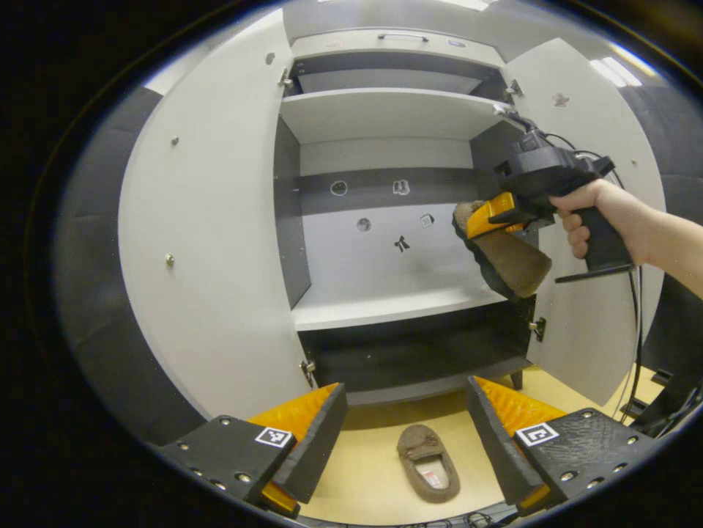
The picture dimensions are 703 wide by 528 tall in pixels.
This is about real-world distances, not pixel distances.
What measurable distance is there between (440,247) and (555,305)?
0.382 m

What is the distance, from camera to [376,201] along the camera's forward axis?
61.8 cm

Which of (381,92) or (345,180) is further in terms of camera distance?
(345,180)

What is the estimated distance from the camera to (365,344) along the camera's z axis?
0.630 m

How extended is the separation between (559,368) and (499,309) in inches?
10.84

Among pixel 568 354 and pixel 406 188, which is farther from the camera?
pixel 406 188

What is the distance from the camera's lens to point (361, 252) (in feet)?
2.125

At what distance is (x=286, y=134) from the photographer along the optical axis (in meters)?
0.456

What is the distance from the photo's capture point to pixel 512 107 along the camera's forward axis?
0.318 meters

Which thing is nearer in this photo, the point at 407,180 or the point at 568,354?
the point at 568,354

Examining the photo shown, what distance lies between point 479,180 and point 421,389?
631 millimetres

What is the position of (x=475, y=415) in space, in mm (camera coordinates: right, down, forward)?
(65, 100, 93)

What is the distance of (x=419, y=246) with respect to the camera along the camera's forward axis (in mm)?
636

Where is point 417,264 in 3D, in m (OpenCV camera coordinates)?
(0.186, 0.001, 0.647)

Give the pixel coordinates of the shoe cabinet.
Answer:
[398, 293]

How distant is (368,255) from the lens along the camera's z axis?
0.649 meters

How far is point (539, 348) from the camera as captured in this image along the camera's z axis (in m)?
0.331

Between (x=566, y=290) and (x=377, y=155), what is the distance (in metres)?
0.594
